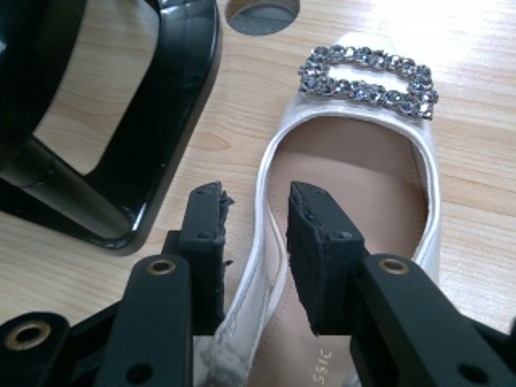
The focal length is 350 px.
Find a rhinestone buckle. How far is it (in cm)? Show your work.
Pixel: (413, 104)
Edge pixels: (305, 63), (436, 93)
Apparent size = sqrt((436 - 305)^2 + (93 - 63)^2) = 134 px
Physical size ≈ 5.4 cm
Distance from the camera = focal length * physical size / apparent size = 350 * 5.4 / 134 = 14.1 cm
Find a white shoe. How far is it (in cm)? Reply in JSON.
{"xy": [349, 147], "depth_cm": 15.4}
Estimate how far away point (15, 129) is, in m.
0.091
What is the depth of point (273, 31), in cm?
22.6
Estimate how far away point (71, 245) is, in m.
0.186
